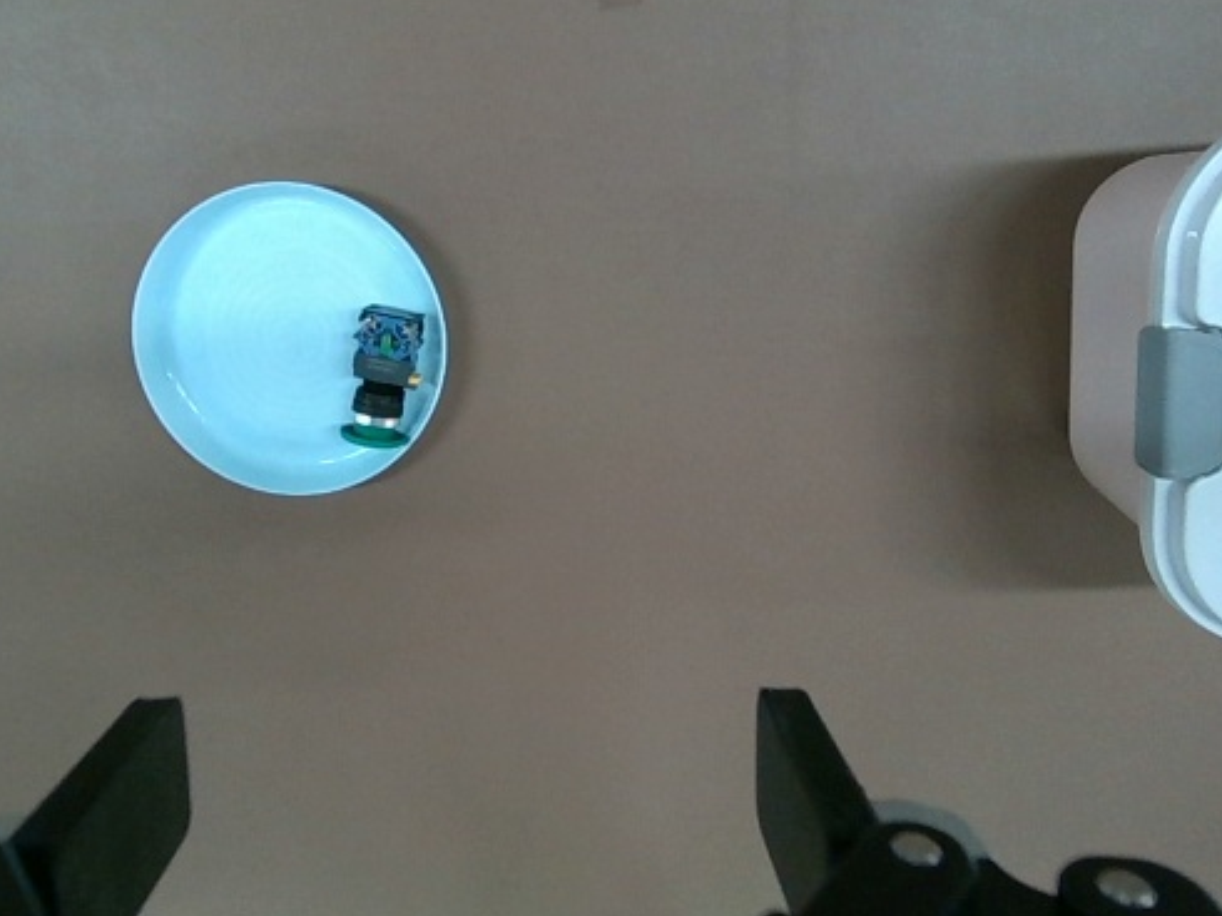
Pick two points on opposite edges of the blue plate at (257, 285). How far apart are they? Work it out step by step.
Physical size ≈ 18.3 cm
Edges: (288, 182), (288, 494)
Size in pixels = 494 - 182 = 312 px
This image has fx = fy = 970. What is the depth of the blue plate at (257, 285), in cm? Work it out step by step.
Depth = focal length * physical size / size in pixels = 970 * 18.3 / 312 = 56.9 cm
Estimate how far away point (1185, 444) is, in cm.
39.9
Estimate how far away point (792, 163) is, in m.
0.54
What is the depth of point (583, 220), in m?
0.55
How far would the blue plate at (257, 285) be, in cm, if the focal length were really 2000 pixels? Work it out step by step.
Depth = focal length * physical size / size in pixels = 2000 * 18.3 / 312 = 117.3 cm
